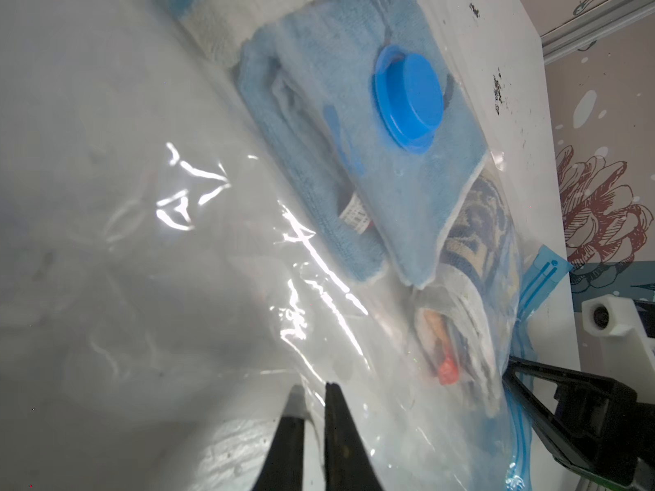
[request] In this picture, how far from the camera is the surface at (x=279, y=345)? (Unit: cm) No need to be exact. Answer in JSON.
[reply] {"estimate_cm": 12}
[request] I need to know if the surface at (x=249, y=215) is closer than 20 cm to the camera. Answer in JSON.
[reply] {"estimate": true}
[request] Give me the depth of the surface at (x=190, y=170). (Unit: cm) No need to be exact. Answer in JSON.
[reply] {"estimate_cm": 10}
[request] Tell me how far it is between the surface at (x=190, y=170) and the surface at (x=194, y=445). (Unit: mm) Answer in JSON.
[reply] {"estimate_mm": 89}
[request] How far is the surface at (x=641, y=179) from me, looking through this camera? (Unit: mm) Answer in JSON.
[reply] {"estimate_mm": 496}
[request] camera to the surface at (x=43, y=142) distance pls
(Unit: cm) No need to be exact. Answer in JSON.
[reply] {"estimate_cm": 7}
